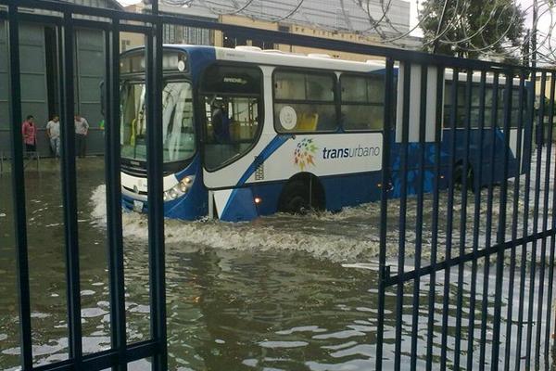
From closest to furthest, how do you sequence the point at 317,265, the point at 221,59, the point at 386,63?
the point at 386,63, the point at 317,265, the point at 221,59

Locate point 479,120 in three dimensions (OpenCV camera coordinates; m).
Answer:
(0.96, -0.31, 2.86)

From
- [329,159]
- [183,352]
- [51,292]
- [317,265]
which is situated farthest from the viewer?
[329,159]

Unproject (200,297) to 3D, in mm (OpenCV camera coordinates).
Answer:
(-783, 1131, 6105)

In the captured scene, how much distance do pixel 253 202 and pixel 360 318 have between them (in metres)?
4.24

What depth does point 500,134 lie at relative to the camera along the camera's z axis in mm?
3256

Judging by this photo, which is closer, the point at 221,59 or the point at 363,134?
the point at 221,59

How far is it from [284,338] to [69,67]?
148 inches

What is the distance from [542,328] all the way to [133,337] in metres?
3.27

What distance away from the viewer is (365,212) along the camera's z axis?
11.0 m

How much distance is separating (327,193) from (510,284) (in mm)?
7264

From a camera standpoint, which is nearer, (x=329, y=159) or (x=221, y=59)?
(x=221, y=59)

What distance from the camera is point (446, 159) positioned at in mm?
2982

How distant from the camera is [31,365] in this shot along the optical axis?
1587 mm

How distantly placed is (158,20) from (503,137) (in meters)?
2.09

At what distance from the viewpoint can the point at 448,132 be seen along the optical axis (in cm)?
291

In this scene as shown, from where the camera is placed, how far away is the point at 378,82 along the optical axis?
1150 cm

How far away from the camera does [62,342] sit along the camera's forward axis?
479 centimetres

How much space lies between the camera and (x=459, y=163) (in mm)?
2840

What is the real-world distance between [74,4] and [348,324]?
424cm

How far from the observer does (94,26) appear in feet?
5.52

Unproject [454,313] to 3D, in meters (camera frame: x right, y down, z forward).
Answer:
(1.61, 1.16, 5.50)

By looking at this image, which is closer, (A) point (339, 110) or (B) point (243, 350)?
(B) point (243, 350)
